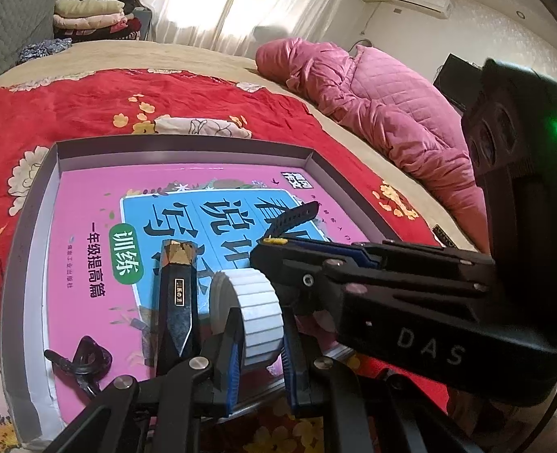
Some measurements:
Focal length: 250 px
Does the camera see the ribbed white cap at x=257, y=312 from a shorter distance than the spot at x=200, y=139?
yep

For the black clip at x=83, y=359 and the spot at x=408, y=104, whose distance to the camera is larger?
spot at x=408, y=104

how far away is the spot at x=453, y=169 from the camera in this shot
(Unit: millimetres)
596

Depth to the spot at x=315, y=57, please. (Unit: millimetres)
792

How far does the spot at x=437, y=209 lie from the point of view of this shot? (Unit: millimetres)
574

